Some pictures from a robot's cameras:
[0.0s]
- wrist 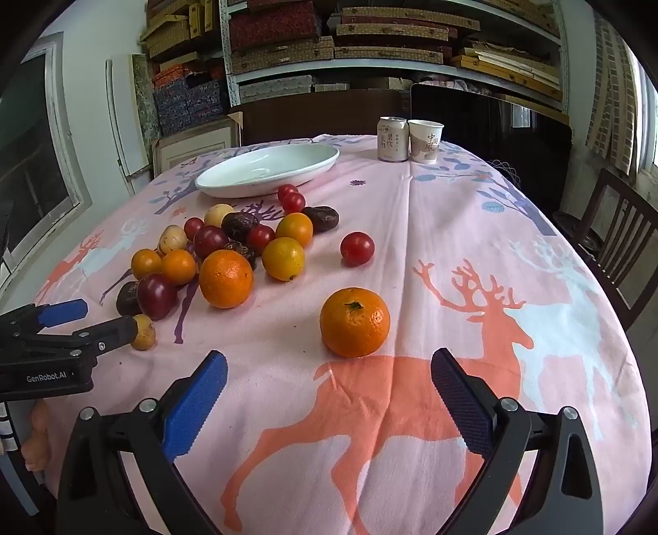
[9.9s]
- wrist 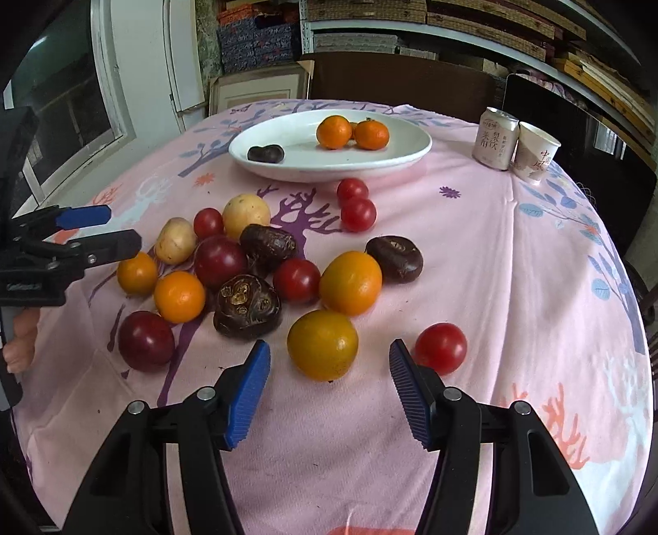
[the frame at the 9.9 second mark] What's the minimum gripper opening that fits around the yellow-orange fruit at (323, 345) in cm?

3.6 cm

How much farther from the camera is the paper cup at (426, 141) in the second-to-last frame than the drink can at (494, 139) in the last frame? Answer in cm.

14.1 cm

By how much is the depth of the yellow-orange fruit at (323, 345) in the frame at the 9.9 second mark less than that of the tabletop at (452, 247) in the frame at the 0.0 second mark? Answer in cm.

11.6 cm

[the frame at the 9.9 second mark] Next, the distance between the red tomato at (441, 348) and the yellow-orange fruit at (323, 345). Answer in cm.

6.1 cm

